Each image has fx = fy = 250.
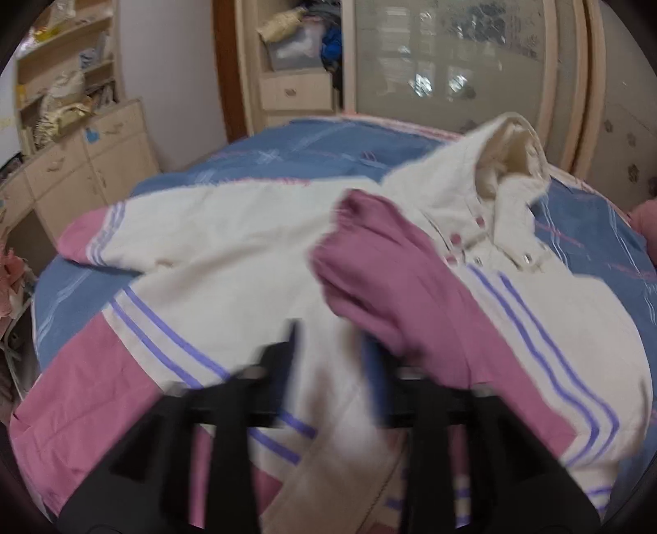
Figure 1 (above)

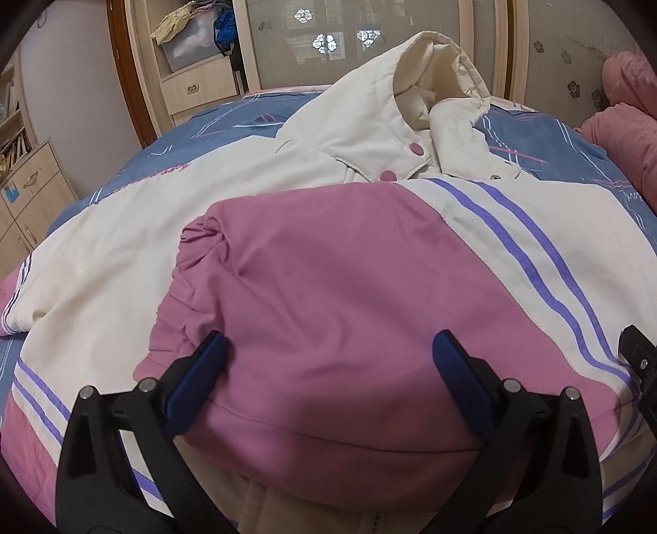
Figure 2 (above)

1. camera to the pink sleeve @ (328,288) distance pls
about 11.6 cm
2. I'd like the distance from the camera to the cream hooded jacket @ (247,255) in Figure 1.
about 24.9 cm
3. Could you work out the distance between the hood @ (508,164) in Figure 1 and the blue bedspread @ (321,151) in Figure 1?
about 41.0 cm
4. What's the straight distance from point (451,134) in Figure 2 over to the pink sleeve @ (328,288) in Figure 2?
about 22.6 cm
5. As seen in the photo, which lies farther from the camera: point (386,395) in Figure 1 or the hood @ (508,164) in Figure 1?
the hood @ (508,164) in Figure 1
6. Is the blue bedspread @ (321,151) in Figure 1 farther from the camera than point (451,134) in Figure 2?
yes
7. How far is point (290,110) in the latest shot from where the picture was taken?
about 40.9 cm
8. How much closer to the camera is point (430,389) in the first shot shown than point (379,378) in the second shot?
2.4 cm
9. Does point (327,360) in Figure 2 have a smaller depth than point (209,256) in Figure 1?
yes
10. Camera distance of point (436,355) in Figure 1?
about 9.7 cm
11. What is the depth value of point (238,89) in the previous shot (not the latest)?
about 165.4 cm
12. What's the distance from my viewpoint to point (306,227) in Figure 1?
about 27.6 cm
